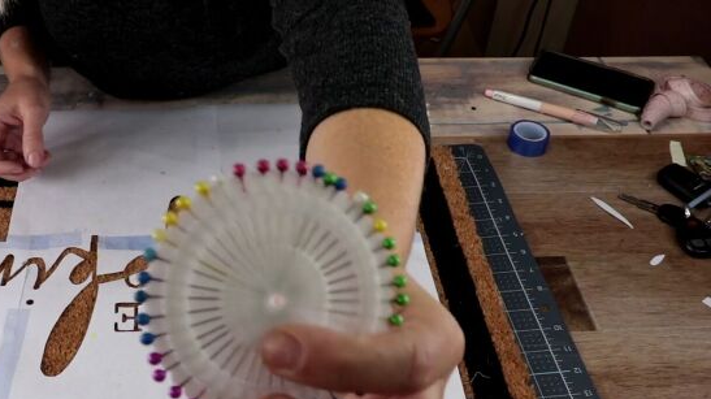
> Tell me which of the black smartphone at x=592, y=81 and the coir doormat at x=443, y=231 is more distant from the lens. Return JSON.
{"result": "black smartphone"}
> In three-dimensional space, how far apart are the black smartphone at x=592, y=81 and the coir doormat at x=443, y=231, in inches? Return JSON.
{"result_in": 14.1}
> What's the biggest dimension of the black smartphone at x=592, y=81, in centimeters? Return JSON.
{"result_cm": 15.3}
